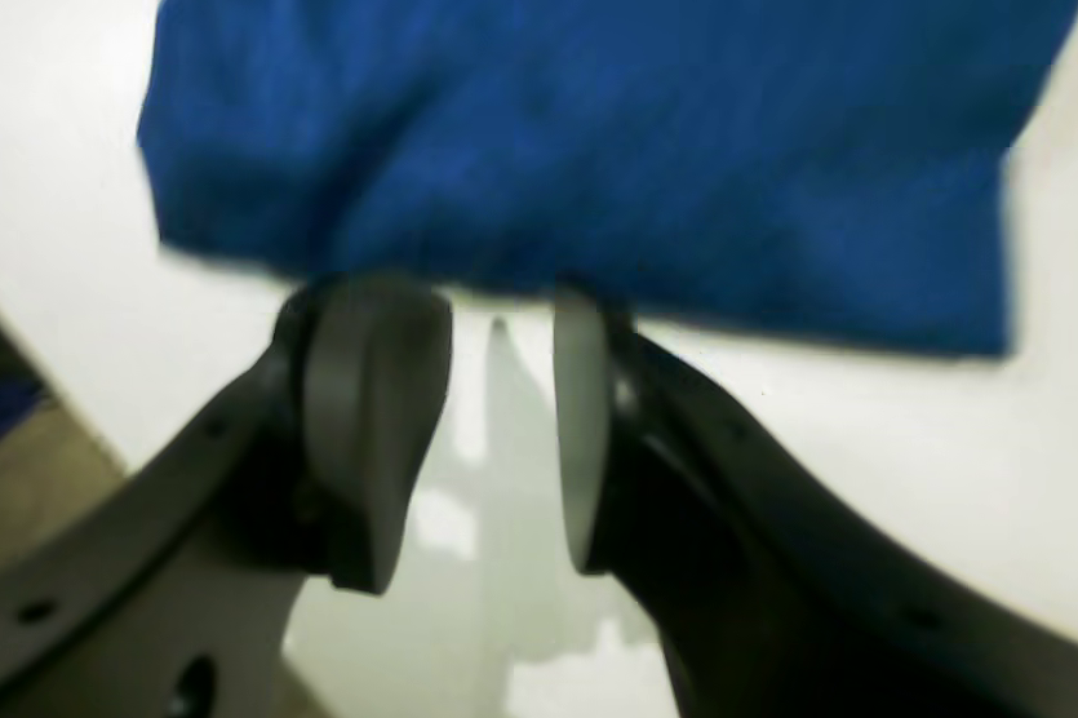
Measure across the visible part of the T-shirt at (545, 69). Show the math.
True size ≈ 21.5 cm
Opposite edges: (158, 23), (1021, 127)
Size in the image = √((1021 − 158)² + (127 − 23)²) = 869 px
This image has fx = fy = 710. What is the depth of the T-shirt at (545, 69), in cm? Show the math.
Distance from the camera = focal length × true size / size in the image = 710 × 21.5 / 869 = 17.6 cm
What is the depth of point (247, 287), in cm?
19.4
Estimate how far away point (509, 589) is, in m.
0.20
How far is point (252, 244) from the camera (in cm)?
18.8
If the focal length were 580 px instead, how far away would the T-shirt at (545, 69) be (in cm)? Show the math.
Distance from the camera = focal length × true size / size in the image = 580 × 21.5 / 869 = 14.3 cm
